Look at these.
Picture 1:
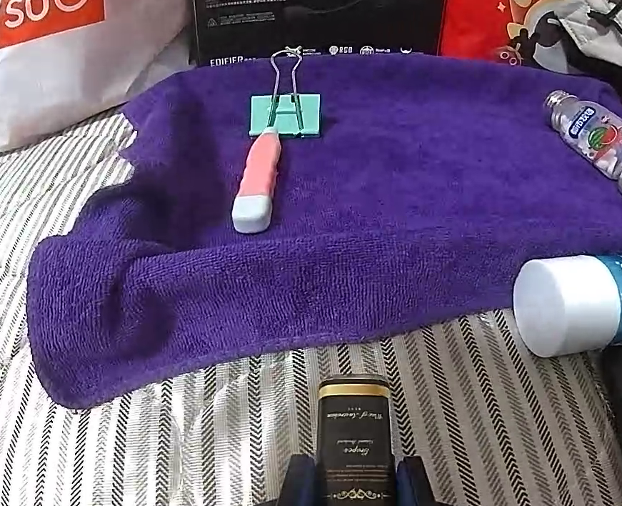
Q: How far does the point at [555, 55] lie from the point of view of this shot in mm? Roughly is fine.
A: 337
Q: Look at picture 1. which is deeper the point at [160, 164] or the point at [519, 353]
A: point at [160, 164]
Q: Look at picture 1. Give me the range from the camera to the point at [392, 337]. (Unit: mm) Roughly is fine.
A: 153
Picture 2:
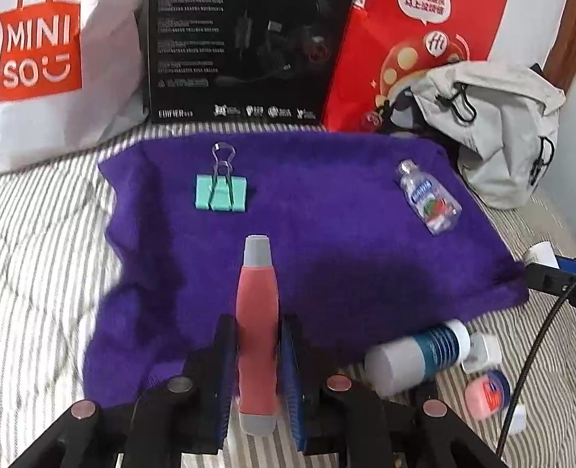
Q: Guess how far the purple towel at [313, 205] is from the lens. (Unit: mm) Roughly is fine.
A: 284
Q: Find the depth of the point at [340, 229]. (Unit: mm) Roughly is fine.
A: 272
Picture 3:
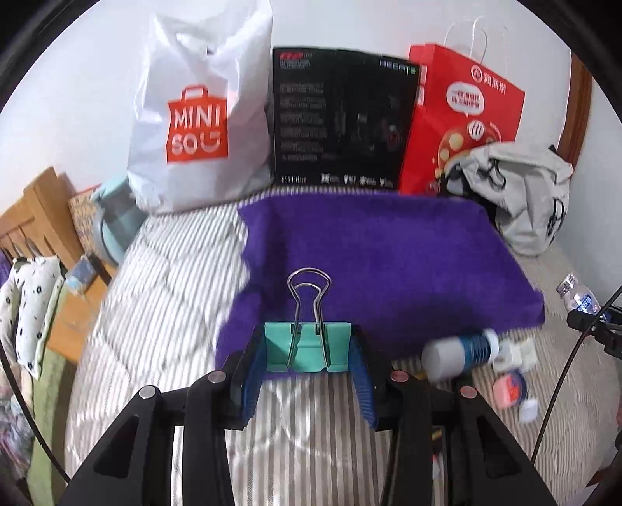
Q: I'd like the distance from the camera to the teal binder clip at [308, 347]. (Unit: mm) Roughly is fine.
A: 107
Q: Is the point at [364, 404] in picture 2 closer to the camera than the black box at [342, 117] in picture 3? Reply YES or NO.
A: YES.
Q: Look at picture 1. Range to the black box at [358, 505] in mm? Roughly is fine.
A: 100
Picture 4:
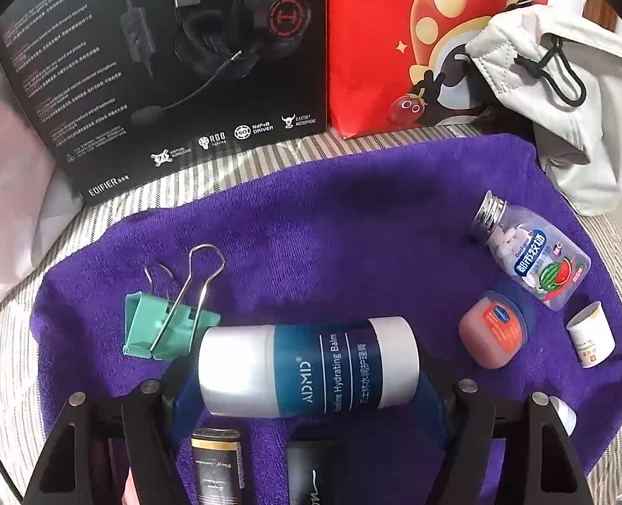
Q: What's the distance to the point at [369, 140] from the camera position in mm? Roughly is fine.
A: 198
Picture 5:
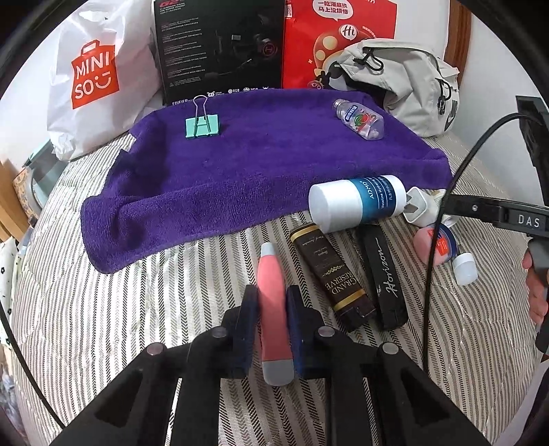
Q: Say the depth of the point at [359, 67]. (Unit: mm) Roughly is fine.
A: 232
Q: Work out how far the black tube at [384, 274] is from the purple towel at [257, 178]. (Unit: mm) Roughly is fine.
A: 105
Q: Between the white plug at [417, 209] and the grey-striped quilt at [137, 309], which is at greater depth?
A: white plug
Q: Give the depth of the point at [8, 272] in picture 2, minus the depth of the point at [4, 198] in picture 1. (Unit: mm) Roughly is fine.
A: -75
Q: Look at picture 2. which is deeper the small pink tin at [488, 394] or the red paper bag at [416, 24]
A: red paper bag
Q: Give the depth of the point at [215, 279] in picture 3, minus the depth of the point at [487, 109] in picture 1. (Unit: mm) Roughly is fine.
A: -43
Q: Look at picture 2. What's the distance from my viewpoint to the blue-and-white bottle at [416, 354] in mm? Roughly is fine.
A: 177
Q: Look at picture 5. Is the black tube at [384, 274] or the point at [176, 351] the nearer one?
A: point at [176, 351]
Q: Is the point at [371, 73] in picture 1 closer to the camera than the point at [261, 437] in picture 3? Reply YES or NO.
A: NO.
